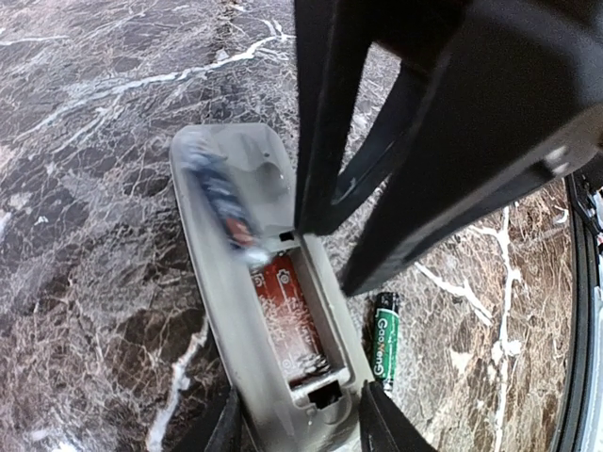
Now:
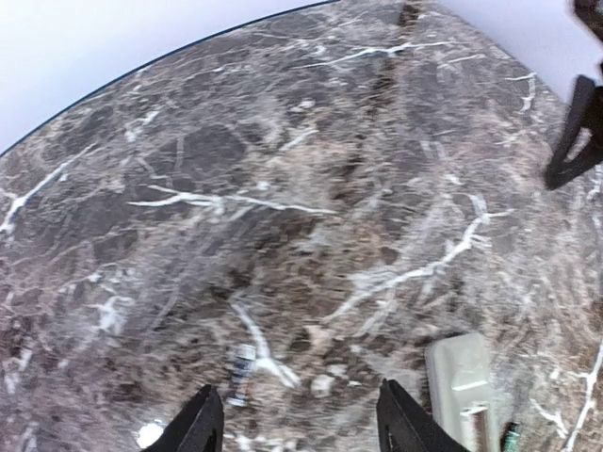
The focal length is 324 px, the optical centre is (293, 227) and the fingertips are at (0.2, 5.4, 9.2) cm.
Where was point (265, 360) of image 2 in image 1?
out of view
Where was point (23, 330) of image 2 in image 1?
out of view
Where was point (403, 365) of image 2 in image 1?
[126, 189]
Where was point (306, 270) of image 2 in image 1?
[11, 90]
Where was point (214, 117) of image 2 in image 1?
out of view
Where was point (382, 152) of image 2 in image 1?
out of view
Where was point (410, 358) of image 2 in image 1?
[140, 178]
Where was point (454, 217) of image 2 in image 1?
[231, 33]
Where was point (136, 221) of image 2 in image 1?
out of view
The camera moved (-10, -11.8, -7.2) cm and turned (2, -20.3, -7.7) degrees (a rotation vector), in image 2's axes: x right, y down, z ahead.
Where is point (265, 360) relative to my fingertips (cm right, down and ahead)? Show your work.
Same point in image 1: out of view, so can't triangulate
Depth: about 20.7 cm
Right of the camera: about -1.9 cm
Down from the camera: about 9.1 cm
Offset = (right, down, depth) - fingertips = (-1.9, 9.1, 20.7) - (0.2, 5.4, 9.2) = (-2.1, 3.7, 11.5) cm
Is that point where the fingertips would close? no
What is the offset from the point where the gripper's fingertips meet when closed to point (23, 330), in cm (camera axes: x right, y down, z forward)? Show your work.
Same point in image 1: out of view, so can't triangulate
Depth: about 19.0 cm
Right of the camera: about -22.0 cm
Down from the camera: about 8.4 cm
Offset = (right, down, depth) - fingertips = (-22.0, 8.4, 19.0) - (0.2, 5.4, 9.2) = (-22.2, 3.0, 9.8) cm
Is that point where the fingertips would close? no
